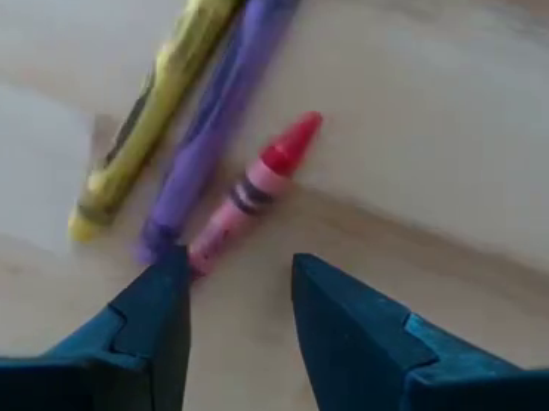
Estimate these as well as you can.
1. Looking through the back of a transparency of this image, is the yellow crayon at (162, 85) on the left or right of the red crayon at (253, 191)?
right
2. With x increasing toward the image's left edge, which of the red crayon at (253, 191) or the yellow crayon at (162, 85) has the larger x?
the yellow crayon
